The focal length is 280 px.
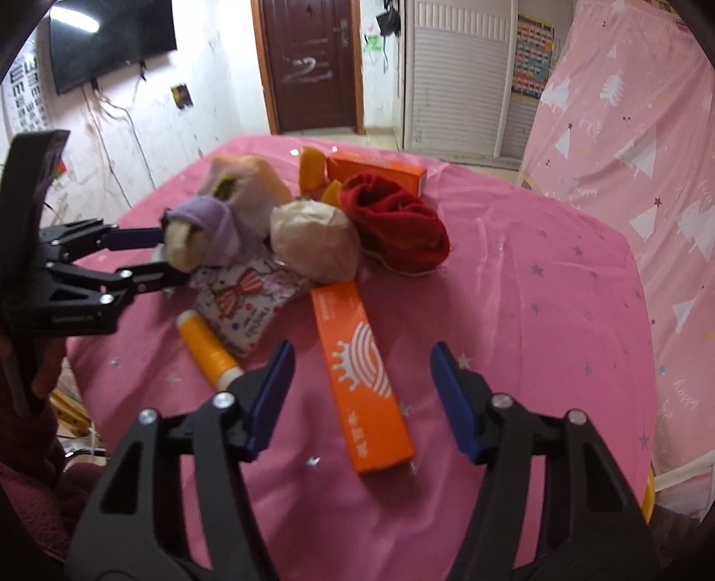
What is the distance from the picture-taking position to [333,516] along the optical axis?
0.277ft

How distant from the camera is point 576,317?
0.14m

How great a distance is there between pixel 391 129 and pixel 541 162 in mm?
1511

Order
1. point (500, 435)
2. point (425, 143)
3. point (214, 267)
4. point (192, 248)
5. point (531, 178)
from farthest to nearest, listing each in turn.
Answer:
1. point (425, 143)
2. point (531, 178)
3. point (214, 267)
4. point (192, 248)
5. point (500, 435)

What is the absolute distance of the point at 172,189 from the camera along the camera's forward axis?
0.930ft

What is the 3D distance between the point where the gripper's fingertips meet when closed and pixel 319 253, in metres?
0.06

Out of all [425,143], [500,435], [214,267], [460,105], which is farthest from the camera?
[425,143]

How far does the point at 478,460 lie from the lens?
6.3 cm

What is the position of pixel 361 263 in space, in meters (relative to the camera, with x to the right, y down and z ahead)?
(-0.001, -0.012, 0.181)

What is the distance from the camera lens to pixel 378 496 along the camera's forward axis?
0.09m

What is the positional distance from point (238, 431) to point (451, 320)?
124mm

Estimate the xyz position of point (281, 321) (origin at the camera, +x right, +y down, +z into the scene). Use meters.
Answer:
(-0.047, 0.023, 0.153)

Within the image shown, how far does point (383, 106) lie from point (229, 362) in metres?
2.56

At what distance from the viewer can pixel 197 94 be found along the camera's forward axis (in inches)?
54.78

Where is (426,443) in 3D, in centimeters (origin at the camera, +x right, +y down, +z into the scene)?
(2.9, 7.3, 10.7)

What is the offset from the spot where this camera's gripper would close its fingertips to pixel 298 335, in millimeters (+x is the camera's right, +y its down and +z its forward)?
(-36, -7, 17)

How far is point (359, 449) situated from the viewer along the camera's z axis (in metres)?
0.09

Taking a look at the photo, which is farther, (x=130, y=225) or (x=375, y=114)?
(x=375, y=114)

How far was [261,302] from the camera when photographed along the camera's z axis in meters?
0.14

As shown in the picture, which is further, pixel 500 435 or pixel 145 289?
pixel 145 289

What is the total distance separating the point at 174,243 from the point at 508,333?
193 mm

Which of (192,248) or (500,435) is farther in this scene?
(192,248)

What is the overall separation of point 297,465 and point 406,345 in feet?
0.27

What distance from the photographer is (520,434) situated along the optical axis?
0.198ft

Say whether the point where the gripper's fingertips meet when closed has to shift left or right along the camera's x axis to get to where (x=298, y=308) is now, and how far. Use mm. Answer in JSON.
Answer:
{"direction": "left", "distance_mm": 39}

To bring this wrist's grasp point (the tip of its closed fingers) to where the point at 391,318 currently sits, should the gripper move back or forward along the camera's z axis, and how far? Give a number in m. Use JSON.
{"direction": "forward", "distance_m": 0.024}

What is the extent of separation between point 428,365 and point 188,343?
131 millimetres
